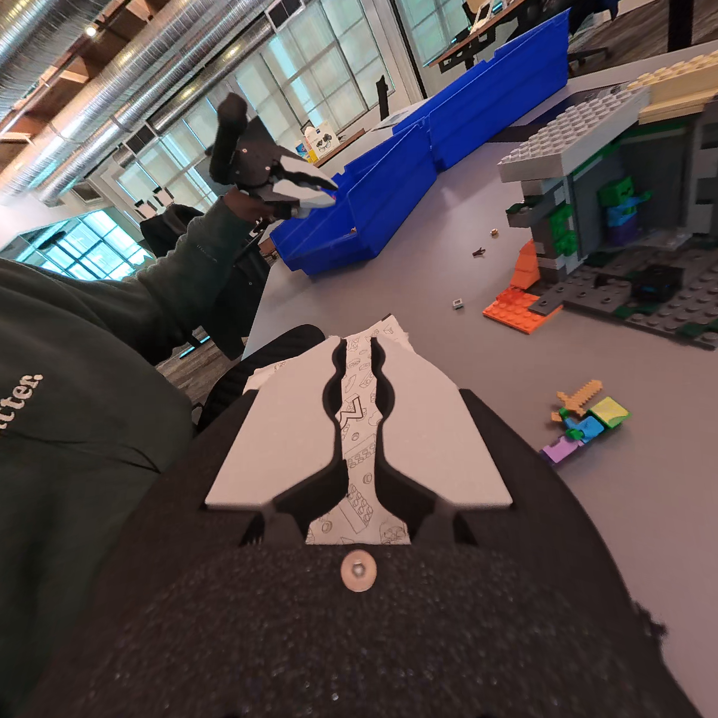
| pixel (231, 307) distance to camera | 54.6 inches. |
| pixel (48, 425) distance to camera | 9.1 inches. |
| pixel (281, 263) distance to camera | 32.2 inches. |
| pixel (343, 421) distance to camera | 9.5 inches. |
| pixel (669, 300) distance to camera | 6.9 inches. |
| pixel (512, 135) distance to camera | 21.0 inches. |
